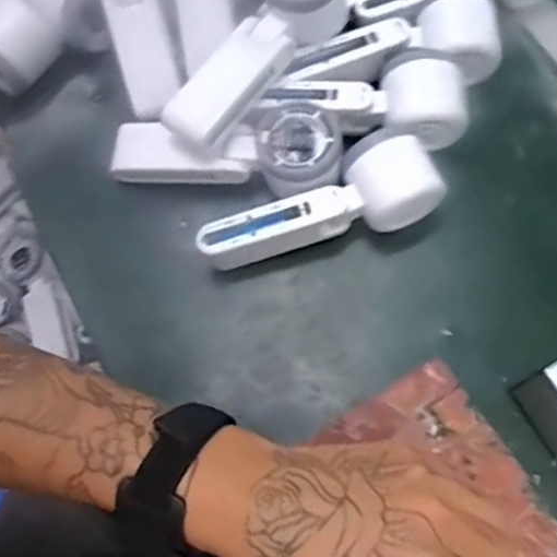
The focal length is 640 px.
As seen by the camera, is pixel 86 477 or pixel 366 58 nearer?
pixel 86 477

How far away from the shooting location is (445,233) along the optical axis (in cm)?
46.0

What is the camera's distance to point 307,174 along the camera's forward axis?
431 millimetres

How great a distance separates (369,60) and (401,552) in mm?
334

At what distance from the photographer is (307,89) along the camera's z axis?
0.45 m

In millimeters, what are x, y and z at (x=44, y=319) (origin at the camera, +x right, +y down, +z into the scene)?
(-258, 45, 742)

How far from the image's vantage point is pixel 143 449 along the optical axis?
311 millimetres

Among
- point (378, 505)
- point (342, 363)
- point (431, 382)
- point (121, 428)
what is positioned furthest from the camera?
point (342, 363)

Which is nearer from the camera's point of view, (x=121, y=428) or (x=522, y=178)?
(x=121, y=428)

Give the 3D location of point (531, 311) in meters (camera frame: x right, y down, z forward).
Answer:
(0.177, 0.023, 0.436)

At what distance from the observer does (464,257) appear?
454mm

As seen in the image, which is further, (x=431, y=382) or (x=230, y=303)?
(x=230, y=303)

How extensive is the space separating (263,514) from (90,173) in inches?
12.18

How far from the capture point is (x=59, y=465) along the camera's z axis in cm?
31.8

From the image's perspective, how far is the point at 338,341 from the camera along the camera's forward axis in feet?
1.43

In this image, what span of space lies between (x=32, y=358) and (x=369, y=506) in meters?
0.19

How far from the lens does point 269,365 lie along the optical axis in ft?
1.41

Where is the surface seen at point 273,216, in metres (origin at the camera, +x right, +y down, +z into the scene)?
(-0.002, -0.041, 0.428)

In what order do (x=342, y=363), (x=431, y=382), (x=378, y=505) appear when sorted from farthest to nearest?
(x=342, y=363) > (x=431, y=382) > (x=378, y=505)

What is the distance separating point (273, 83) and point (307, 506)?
29.3 cm

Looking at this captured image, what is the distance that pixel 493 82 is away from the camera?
1.564 ft

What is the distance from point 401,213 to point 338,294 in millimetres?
71

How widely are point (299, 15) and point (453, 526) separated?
1.145 feet
